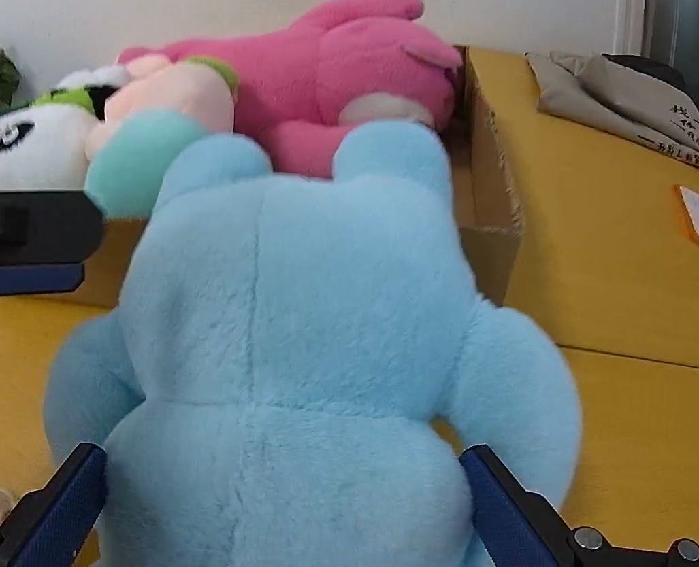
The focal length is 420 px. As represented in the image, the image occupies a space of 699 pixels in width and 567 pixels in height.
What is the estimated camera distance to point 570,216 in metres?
0.314

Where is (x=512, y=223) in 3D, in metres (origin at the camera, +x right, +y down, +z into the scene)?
(0.072, -0.027, 0.175)

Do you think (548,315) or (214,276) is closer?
(214,276)

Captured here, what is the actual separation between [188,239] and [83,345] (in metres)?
0.063

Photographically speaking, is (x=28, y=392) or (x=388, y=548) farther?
(x=28, y=392)

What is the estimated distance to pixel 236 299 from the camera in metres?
0.105

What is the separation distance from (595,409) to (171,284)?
0.688 ft

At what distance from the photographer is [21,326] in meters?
0.243

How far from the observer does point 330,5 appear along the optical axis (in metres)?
0.358

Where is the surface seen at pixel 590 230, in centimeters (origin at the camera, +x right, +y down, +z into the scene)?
(19.6, -4.6, 30.0)

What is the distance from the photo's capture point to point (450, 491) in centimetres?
9.2

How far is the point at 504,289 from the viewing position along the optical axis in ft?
0.589

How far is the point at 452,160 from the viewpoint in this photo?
37.1 cm

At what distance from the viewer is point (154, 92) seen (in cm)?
24.2

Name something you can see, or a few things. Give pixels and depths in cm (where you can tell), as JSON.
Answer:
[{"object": "panda", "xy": [30, 148], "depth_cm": 22.3}, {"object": "yellow table", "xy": [663, 469]}, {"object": "light blue plush", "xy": [310, 401], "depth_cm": 10.1}, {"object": "grey cloth bag", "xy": [629, 107]}]

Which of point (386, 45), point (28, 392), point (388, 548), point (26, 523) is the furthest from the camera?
point (386, 45)

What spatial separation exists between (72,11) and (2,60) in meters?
0.316
